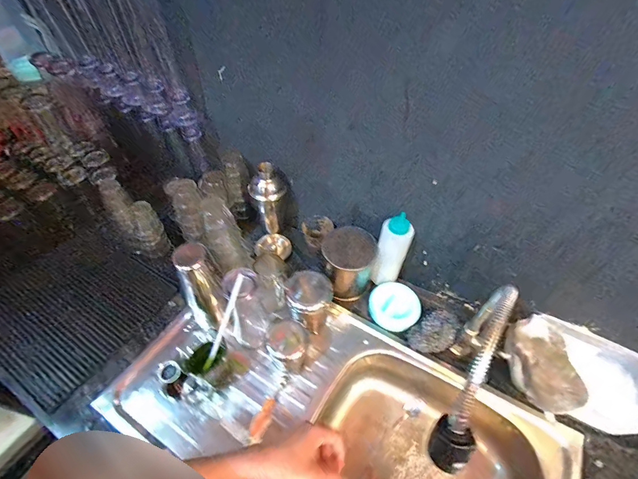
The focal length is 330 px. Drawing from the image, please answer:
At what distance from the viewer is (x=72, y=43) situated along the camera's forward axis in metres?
0.993

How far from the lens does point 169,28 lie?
59.7 cm

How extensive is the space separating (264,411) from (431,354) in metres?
0.331

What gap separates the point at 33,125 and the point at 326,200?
0.813m

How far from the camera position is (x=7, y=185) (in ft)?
2.513

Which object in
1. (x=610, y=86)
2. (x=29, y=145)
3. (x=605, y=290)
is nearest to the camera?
(x=610, y=86)

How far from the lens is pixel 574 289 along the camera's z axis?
1.816ft

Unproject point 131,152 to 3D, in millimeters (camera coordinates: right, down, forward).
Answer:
(-546, -254, 951)

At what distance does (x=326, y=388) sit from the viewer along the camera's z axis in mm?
605

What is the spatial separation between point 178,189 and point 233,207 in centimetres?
16.1

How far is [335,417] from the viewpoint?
657 mm

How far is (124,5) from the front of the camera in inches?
23.00

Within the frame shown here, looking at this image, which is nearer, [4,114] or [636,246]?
[636,246]

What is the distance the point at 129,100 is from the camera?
2.566ft

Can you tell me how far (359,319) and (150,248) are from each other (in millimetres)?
499

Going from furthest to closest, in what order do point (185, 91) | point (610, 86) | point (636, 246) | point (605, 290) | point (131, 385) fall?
1. point (185, 91)
2. point (131, 385)
3. point (605, 290)
4. point (636, 246)
5. point (610, 86)

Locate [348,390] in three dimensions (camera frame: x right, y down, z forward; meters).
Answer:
(0.061, 0.315, 0.680)

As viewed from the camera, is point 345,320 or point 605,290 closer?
point 605,290

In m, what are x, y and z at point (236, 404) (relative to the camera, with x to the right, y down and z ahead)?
(-0.147, 0.296, 0.584)

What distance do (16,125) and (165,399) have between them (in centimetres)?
86.7

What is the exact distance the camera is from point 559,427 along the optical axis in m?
0.557

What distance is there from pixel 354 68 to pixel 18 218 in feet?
2.613

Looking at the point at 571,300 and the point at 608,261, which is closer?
the point at 608,261
